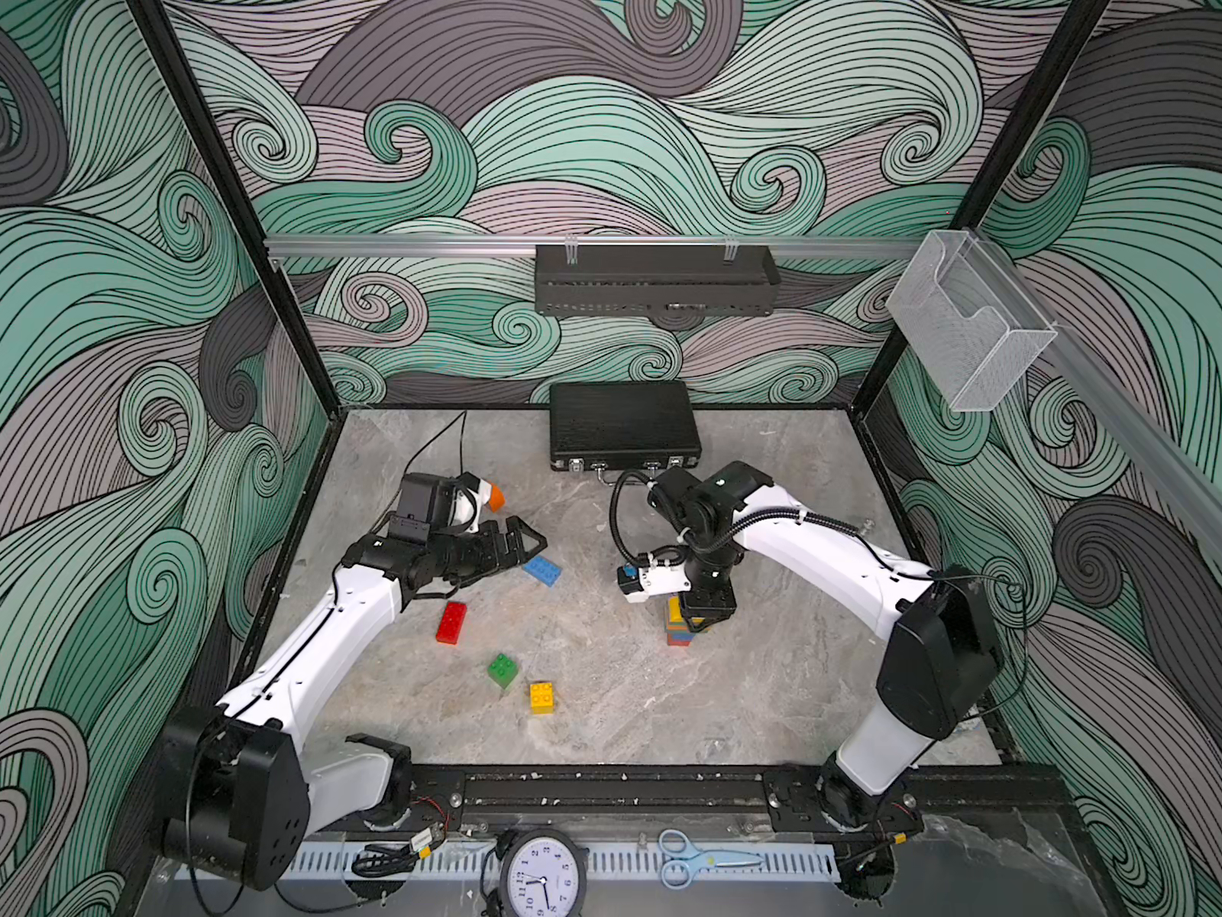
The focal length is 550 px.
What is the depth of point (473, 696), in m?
0.844
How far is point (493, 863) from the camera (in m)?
0.708
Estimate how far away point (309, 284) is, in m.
1.052
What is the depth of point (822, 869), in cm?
70.6
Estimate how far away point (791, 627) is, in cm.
91.2
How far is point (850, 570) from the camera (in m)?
0.495
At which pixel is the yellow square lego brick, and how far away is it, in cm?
(541, 695), 80.7 cm
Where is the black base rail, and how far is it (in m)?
(713, 785), 0.769 m
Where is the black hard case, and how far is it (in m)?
(590, 424), 1.126 m
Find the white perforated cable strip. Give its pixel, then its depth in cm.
(629, 861), 71.1 cm
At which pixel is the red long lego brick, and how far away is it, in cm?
(454, 614), 90.9 cm
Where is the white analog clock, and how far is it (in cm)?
(544, 873), 67.9 cm
